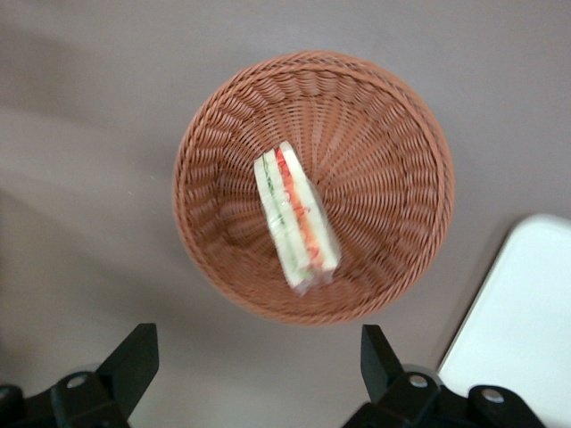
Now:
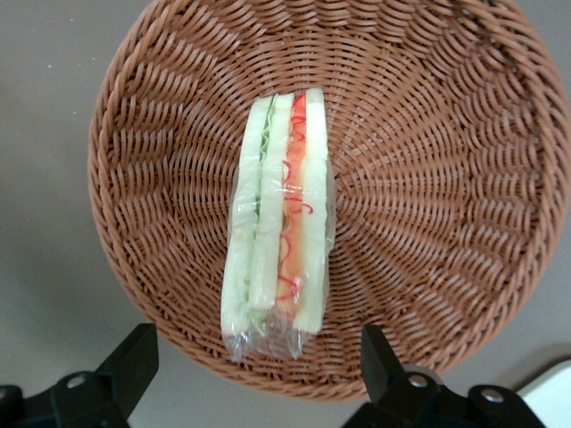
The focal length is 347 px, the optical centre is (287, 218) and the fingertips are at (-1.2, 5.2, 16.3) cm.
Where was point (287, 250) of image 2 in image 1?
[305, 234]
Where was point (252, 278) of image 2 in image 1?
[294, 256]
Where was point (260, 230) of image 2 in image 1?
[288, 231]
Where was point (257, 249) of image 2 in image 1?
[290, 241]
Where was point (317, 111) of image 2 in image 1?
[290, 155]
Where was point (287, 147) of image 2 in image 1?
[283, 182]
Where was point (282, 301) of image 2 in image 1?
[313, 259]
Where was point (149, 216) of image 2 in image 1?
[221, 252]
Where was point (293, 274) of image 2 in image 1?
[312, 244]
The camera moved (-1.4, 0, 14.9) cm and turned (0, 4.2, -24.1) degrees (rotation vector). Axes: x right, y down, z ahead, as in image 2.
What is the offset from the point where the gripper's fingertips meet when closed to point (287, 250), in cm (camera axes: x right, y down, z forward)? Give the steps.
Match in image 1: (305, 234)
Lens distortion: small
With the camera's turn undone = (305, 234) rotated by (0, -4.2, 24.1) degrees = (272, 235)
Shift in x = 272 − 287 = -15 px
Pixels from centre = 272 − 287 = -15 px
Depth = (focal length × move right − pixels from centre × move ahead) ÷ shift = (347 × (-1.4) − (-15) × 14.9) ÷ (-15) = (-485.8 − (-223.5)) ÷ (-15) = -262.3 ÷ (-15) = 17.5 cm
Right of the camera = (x − centre x) × depth ÷ focal length = (287 − 287) × 17.5 ÷ 347 = 0.0 cm
Down from the camera = (y − centre y) × depth ÷ focal length = (250 − 218) × 17.5 ÷ 347 = 1.6 cm
From the fingertips = (right, down, depth) − fingertips = (0.0, 1.6, 17.5) − (-1.2, 5.2, 16.3) = (1.2, -3.6, 1.2) cm
Between the fingers? no
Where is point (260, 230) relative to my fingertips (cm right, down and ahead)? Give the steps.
Match in image 1: (288, 231)
Lens distortion: small
With the camera's turn undone = (288, 231) rotated by (0, -4.2, 24.1) degrees = (258, 225)
Shift in y = 225 − 230 = -5 px, too small to triangulate
Estimated depth ≈ 16.9 cm
Right of the camera = (x − centre x) × depth ÷ focal length = (260 − 287) × 16.9 ÷ 347 = -1.3 cm
Down from the camera = (y − centre y) × depth ÷ focal length = (230 − 218) × 16.9 ÷ 347 = 0.6 cm
From the fingertips = (right, down, depth) − fingertips = (-1.3, 0.6, 16.9) − (-1.2, 5.2, 16.3) = (-0.1, -4.6, 0.6) cm
Between the fingers? no
